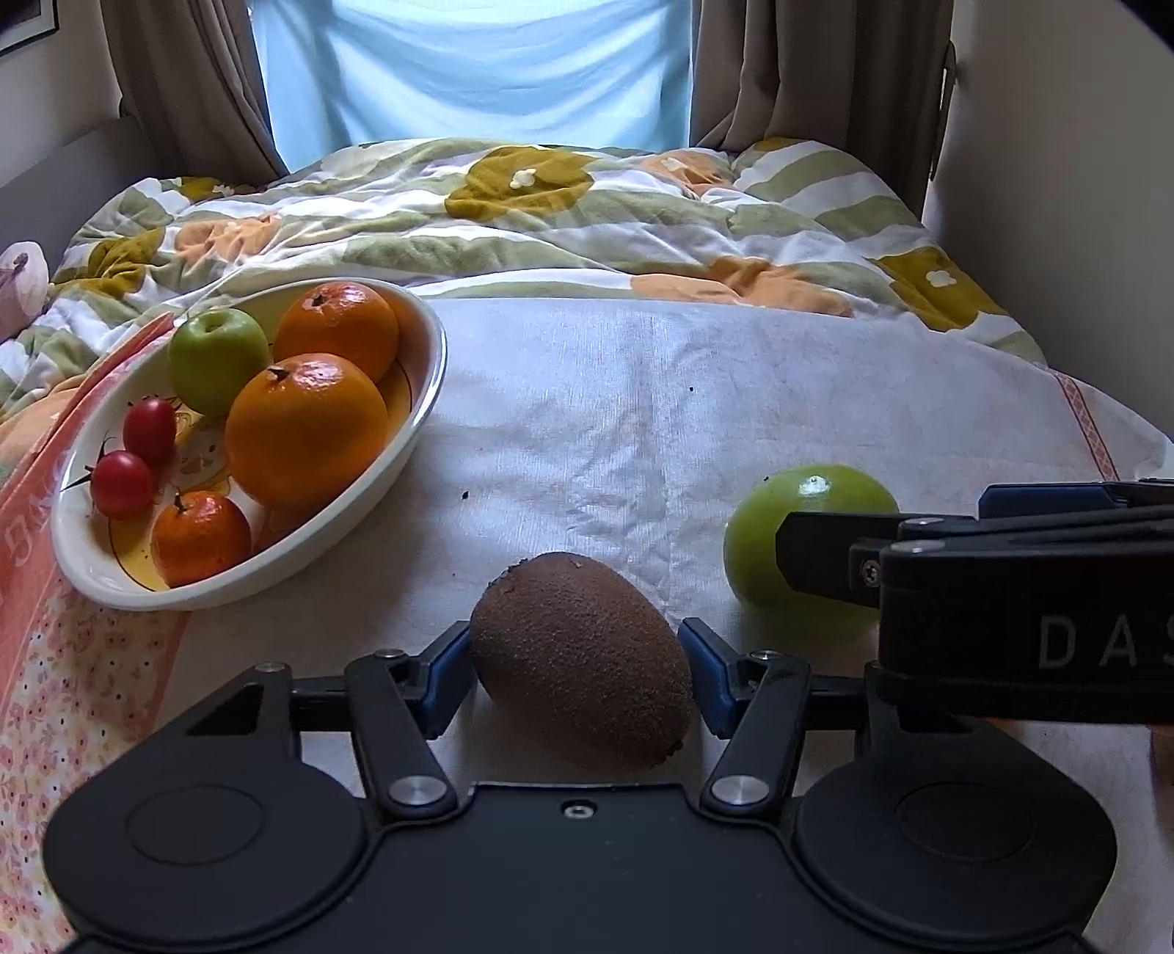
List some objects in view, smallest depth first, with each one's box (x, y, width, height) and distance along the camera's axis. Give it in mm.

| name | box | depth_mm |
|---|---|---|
| green apple | [723, 465, 175, 147] | 148 |
| orange fruit | [150, 491, 102, 96] | 151 |
| orange fruit | [225, 354, 164, 160] | 160 |
| red cherry tomato | [89, 450, 67, 70] | 176 |
| green apple | [169, 308, 102, 109] | 197 |
| red cherry tomato | [123, 397, 54, 70] | 197 |
| orange fruit | [272, 282, 128, 100] | 205 |

